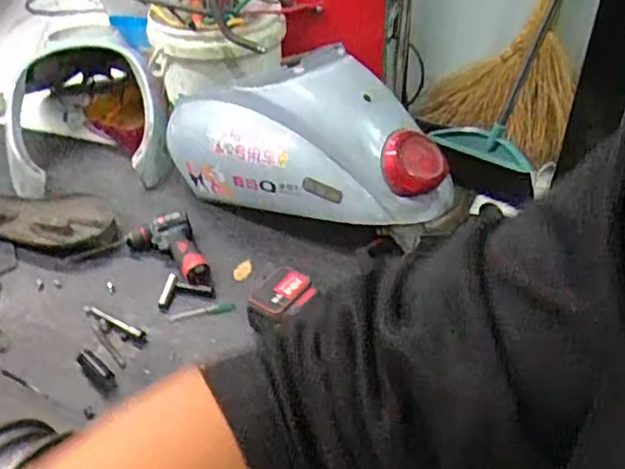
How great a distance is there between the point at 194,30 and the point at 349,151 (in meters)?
0.367

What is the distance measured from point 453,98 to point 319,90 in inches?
25.90

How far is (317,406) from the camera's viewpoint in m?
0.281

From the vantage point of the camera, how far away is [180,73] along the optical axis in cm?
123.7

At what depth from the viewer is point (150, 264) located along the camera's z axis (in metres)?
1.186

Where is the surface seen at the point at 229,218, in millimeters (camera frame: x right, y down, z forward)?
(-175, -33, 1280)

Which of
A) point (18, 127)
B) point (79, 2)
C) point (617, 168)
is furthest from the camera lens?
point (79, 2)

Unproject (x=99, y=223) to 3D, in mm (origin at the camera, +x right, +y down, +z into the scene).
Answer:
(-443, -23, 1276)

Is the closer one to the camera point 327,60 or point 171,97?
point 327,60

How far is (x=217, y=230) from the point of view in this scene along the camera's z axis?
1298mm

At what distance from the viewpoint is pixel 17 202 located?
4.308 feet

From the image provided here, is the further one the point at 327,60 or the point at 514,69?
the point at 514,69

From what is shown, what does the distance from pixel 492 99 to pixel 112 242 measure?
114.7 cm

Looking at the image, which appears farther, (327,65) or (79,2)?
(79,2)

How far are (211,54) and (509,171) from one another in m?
0.669

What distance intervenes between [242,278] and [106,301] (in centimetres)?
25.2

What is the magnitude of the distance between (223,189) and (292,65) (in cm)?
28.1

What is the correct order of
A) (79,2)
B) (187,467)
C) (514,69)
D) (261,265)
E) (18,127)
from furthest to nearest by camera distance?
(79,2)
(514,69)
(18,127)
(261,265)
(187,467)

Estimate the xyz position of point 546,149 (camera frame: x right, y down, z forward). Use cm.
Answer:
(61.8, -22.3, 158.5)

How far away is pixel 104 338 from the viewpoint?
1.069 m

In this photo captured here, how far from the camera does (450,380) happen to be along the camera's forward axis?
10.07 inches

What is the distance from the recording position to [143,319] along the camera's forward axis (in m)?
1.106

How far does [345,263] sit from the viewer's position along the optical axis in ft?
3.940
